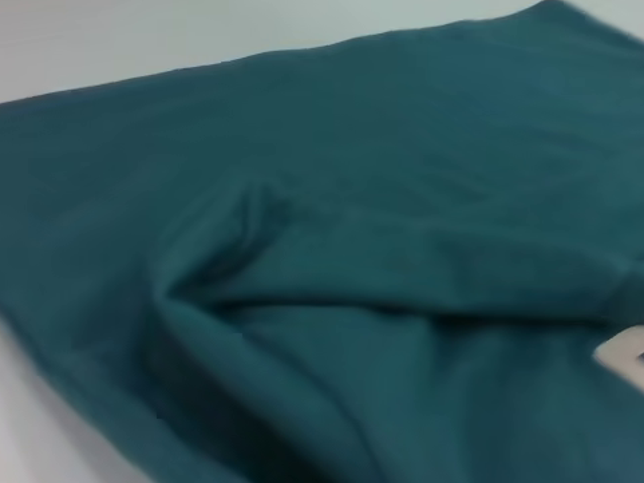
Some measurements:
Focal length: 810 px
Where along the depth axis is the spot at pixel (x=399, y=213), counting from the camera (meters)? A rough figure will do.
Around 0.39 meters.

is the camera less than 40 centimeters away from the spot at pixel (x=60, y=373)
yes

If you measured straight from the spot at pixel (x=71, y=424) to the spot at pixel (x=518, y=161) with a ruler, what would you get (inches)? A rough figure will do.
11 inches

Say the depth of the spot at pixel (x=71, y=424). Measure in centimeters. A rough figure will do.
The spot at pixel (x=71, y=424) sits about 27 centimeters away.

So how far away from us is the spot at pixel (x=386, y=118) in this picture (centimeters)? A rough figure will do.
Estimated at 48 centimeters.

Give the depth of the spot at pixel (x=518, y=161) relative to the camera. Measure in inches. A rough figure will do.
It's about 17 inches away.

